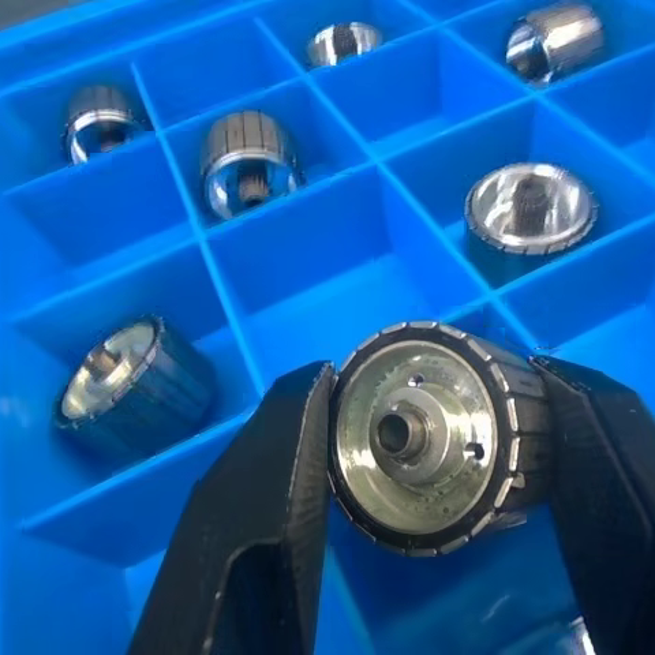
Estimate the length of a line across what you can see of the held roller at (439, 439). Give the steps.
Physical size ≈ 3.9 cm
Edge pixels: (439, 325), (439, 553)
Size in pixels = 553 - 325 = 228 px
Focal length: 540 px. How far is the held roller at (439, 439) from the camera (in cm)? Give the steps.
Distance = focal length × physical size / size in pixels = 540 × 3.9 / 228 = 9.2 cm
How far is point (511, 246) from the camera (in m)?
0.14
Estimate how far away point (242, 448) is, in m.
0.08
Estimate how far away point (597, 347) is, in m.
0.14
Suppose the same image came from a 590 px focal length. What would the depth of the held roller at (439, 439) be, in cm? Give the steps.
Distance = focal length × physical size / size in pixels = 590 × 3.9 / 228 = 10.1 cm
